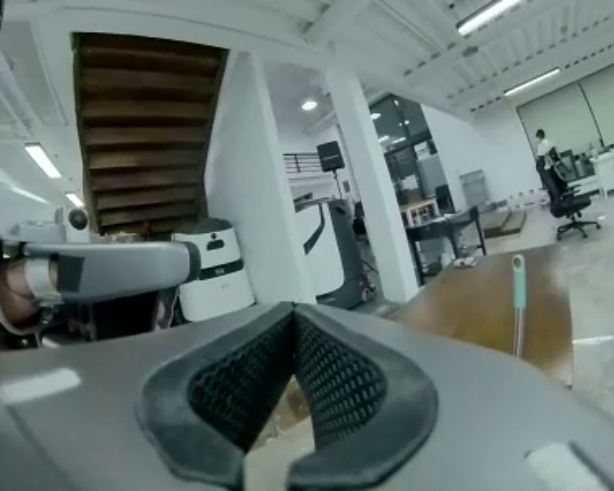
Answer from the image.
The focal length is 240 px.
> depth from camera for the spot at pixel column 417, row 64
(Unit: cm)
259.4 cm
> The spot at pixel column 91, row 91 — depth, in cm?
127.1 cm
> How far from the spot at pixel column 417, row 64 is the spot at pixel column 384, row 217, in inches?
95.4 in
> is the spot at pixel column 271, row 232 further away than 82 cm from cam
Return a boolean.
True
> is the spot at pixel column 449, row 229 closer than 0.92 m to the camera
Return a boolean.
False
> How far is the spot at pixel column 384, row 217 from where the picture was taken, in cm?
205.4 cm
